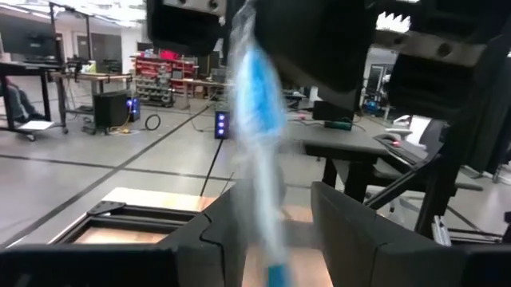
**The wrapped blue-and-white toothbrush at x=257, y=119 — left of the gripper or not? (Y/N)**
Y

